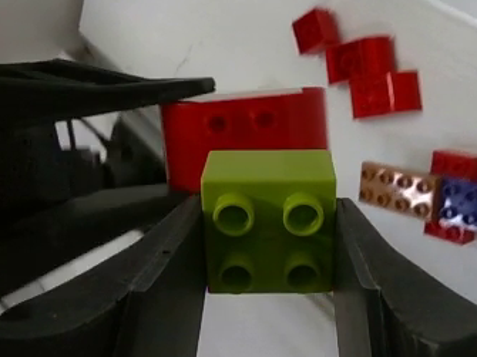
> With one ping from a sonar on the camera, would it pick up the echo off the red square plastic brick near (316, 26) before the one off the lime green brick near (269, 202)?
No
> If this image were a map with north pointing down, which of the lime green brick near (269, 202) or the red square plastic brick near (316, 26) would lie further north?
The lime green brick
